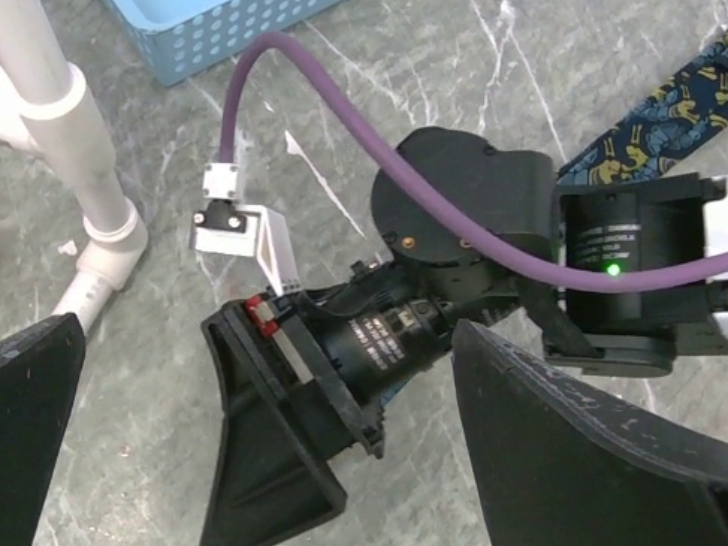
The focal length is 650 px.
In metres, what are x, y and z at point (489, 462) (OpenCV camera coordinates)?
(0.023, 0.035, 0.125)

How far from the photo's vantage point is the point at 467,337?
5.64 inches

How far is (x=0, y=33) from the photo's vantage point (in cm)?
22.7

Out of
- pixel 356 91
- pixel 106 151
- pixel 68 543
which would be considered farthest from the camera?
pixel 356 91

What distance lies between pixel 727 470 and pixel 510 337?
41.1 cm

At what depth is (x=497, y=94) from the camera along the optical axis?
0.536 m

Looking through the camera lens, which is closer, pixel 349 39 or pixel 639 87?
pixel 349 39

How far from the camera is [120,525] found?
38.4cm

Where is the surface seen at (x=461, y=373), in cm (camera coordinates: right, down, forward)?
(2.1, 2.2, 14.4)

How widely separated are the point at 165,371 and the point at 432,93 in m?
0.300

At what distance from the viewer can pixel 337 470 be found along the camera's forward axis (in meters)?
0.423

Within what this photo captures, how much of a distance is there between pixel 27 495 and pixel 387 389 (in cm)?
22.5

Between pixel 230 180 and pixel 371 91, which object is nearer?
pixel 230 180

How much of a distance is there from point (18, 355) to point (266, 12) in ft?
1.350

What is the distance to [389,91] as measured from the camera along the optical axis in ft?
1.689

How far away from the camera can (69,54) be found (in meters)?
0.464

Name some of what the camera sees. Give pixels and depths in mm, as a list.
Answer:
- white pipe (51, 103): 266 mm

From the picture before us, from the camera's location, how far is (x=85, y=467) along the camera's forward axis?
388mm
